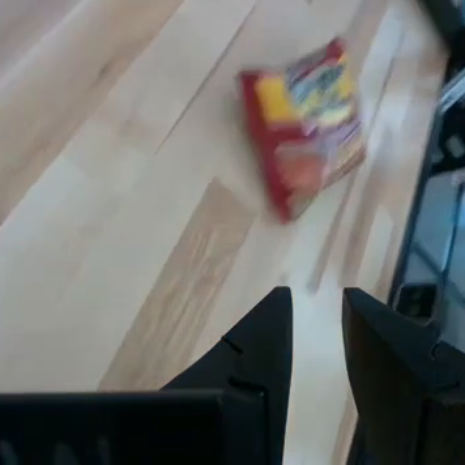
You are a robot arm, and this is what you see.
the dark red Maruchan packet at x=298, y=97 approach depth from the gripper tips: 24 cm
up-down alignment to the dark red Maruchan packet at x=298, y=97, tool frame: up 4 cm
